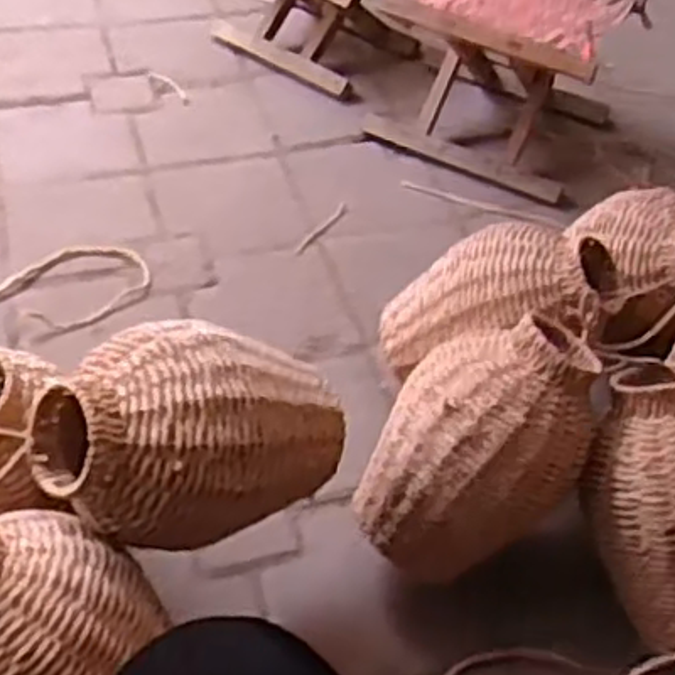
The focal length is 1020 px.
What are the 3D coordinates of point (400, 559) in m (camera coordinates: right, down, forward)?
(0.060, 0.209, 0.981)

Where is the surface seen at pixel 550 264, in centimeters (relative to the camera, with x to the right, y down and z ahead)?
(21.6, -7.4, 103.1)

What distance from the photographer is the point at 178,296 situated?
4.266 ft

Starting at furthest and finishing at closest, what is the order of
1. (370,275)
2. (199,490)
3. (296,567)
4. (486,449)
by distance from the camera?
(370,275) → (296,567) → (486,449) → (199,490)

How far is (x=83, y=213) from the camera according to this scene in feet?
4.656

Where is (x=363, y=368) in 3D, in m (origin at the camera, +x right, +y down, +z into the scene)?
(0.032, 0.038, 1.267)

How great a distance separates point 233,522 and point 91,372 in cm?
16.1

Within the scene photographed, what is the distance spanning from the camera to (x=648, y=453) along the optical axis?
35.64 inches

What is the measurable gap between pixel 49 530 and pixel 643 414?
521 mm

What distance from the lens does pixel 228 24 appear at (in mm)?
1772

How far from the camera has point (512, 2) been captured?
144.6cm

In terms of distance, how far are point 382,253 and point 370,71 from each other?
45.2cm

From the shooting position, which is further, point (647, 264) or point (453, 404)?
point (647, 264)

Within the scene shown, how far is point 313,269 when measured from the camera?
1.373 m

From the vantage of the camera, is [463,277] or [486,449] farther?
[463,277]

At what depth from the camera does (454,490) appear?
91.3 centimetres

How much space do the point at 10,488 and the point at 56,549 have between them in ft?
0.334

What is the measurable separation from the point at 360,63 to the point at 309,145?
0.213 meters

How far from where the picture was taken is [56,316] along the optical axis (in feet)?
4.137

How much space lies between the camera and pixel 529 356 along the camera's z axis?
907 millimetres

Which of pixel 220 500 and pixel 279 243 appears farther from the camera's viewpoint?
pixel 279 243

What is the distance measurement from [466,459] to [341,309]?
1.444 ft

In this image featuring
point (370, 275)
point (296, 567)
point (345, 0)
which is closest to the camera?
point (296, 567)
